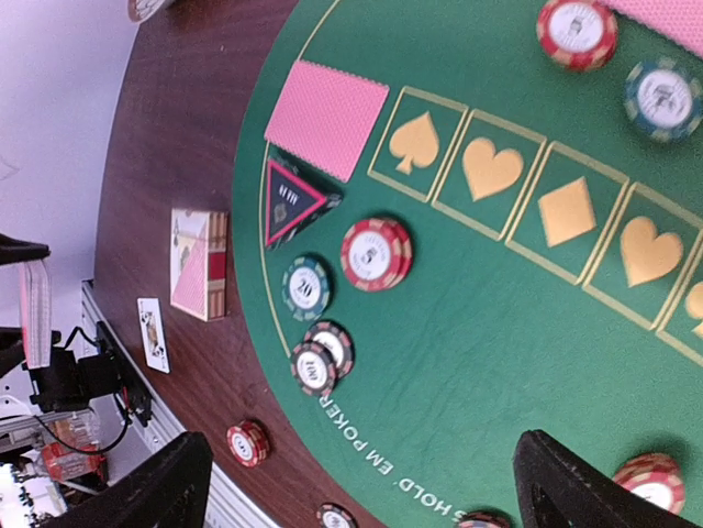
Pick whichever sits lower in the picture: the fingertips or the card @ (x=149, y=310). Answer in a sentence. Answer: The fingertips are lower in the picture.
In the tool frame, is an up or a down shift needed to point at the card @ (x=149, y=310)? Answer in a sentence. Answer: In the gripper's frame, pointing straight at the card @ (x=149, y=310) requires the gripper to move down.
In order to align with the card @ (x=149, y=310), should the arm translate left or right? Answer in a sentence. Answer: With respect to the fingers, the card @ (x=149, y=310) is located on the left.
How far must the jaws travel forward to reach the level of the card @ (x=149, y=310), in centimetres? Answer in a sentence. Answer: Ignoring sideways offset, the card @ (x=149, y=310) is ahead of the fingertips along the gripper's pointing direction by 27.8 centimetres.
